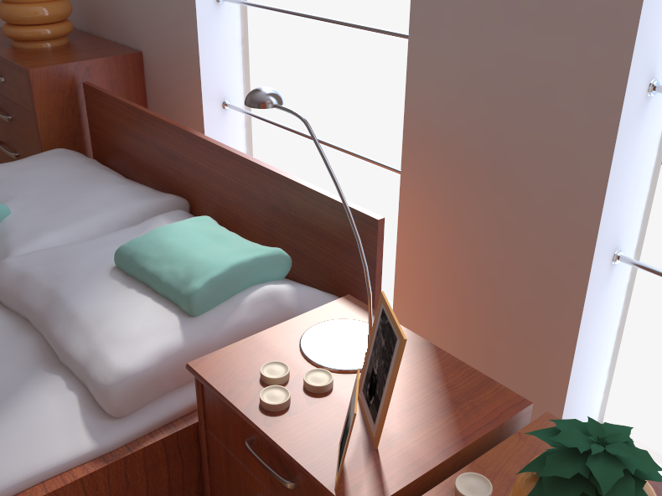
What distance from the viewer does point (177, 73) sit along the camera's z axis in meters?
2.45

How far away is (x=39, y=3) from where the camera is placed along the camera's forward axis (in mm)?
2586

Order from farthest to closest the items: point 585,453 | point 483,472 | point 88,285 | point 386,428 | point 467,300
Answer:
point 467,300 > point 88,285 > point 386,428 > point 483,472 > point 585,453

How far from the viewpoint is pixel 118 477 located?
128 centimetres

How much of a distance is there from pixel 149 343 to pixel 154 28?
4.80 feet

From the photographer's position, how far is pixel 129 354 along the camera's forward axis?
4.45 ft

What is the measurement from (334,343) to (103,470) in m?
0.45

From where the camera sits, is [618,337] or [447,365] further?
[618,337]

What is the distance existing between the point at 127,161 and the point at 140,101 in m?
0.40

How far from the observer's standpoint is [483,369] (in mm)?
1745

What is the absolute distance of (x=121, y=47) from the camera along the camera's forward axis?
2665 mm

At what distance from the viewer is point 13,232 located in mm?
1835

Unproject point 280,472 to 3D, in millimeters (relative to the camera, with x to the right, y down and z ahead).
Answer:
(-79, 350, 1151)

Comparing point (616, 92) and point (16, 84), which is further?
point (16, 84)

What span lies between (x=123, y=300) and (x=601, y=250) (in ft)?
3.12

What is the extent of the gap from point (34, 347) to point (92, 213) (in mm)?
523

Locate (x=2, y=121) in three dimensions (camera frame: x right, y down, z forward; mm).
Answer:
(-1251, -480, 2773)

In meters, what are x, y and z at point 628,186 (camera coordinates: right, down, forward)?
(0.55, -0.12, 1.42)

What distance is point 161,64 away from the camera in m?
2.52

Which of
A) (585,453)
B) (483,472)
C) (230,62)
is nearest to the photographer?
(585,453)

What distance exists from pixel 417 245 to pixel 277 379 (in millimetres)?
689

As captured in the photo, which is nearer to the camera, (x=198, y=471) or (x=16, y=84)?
(x=198, y=471)

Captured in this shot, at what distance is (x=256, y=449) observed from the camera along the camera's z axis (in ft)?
3.91
